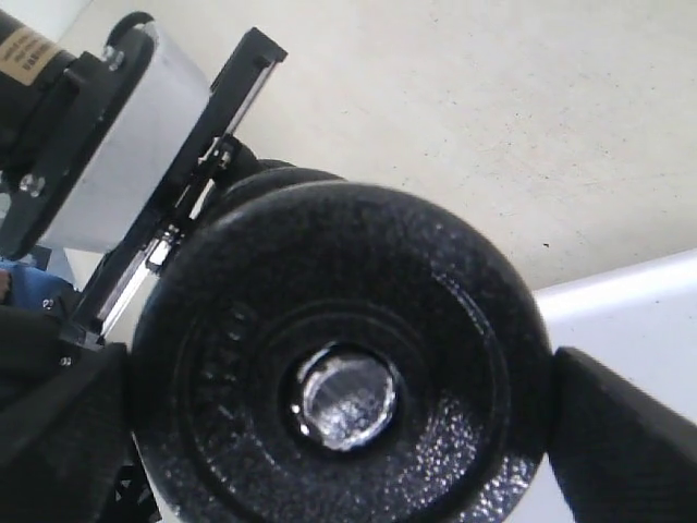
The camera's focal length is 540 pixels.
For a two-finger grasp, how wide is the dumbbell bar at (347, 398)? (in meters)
0.015 m
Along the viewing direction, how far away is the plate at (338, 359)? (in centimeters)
9.0 cm
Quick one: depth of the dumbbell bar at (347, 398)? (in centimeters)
8.8 cm
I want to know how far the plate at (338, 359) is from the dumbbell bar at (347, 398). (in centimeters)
0.6 cm
